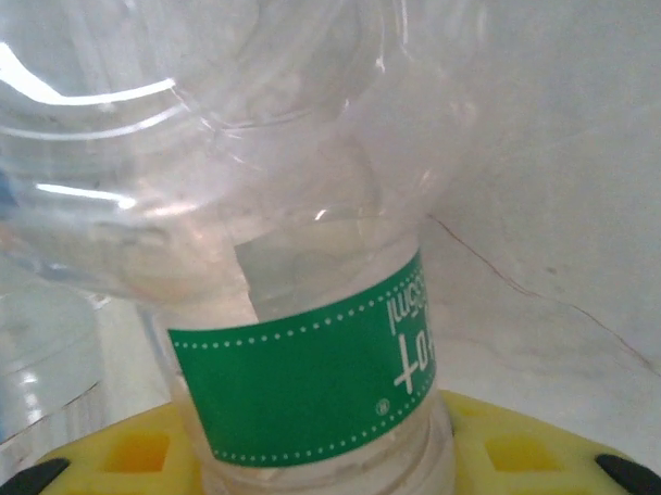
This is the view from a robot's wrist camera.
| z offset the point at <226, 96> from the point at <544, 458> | 5.0 centimeters. |
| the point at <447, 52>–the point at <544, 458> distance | 8.8 centimeters. |
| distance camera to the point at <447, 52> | 10.3 centimeters. |
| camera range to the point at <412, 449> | 6.0 centimeters. |
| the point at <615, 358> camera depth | 11.4 centimeters. |
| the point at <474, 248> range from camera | 11.3 centimeters. |
